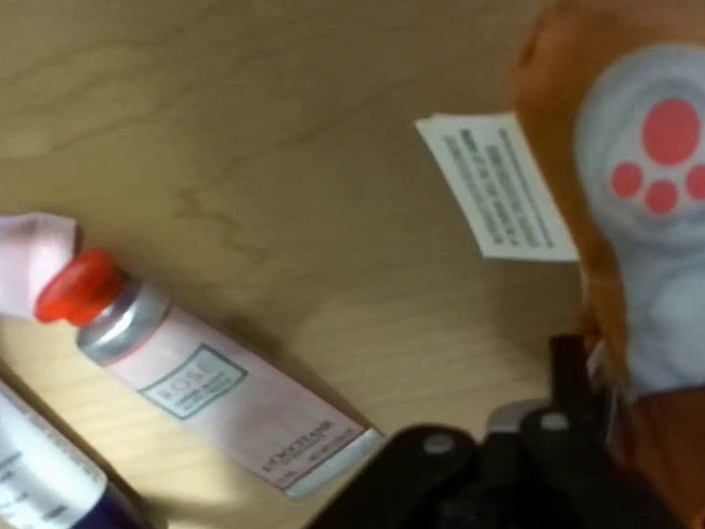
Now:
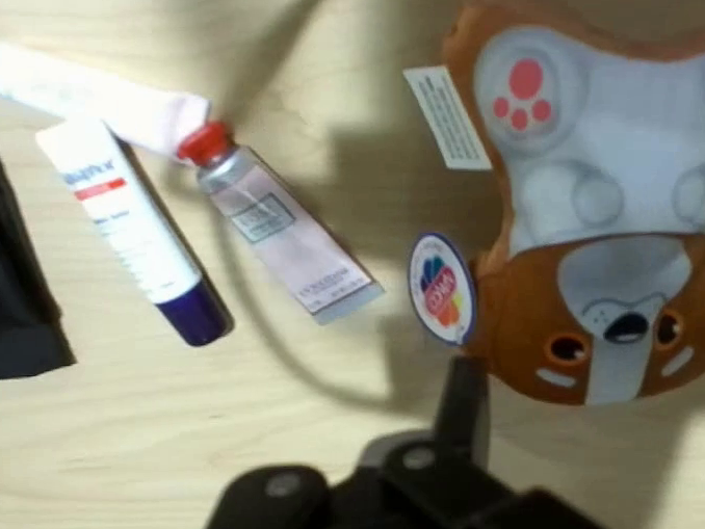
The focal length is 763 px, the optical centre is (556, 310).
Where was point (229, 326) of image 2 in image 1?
out of view
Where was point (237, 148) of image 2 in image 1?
[137, 286]
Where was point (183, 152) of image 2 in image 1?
[47, 310]
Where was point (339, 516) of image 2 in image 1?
on the gripper
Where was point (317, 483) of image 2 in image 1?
on the gripper
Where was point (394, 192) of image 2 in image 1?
[385, 303]
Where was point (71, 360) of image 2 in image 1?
out of view
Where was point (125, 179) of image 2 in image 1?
out of view
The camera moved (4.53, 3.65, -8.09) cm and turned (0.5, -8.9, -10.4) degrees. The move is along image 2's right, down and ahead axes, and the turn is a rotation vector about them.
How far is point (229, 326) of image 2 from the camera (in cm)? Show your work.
Match in image 1: out of view, so can't triangulate
Depth by eye ≈ 29.4 cm
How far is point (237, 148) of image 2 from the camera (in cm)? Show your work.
Match in image 1: (137, 286)
Lens distortion: small
With the camera's turn undone = (137, 286) rotated by (-0.5, 8.9, 10.4) degrees = (289, 234)
Disparity in y = 234 − 148 = 86 px
Pixels from centre = 234 − 310 = -76 px
Depth = (focal length × move down − pixels from centre × move ahead) / disparity = (763 × 3.65 − (-76) × (-8.09)) / 86 = (2784.95 − 614.84) / 86 = 2170.11 / 86 = 25.2 cm
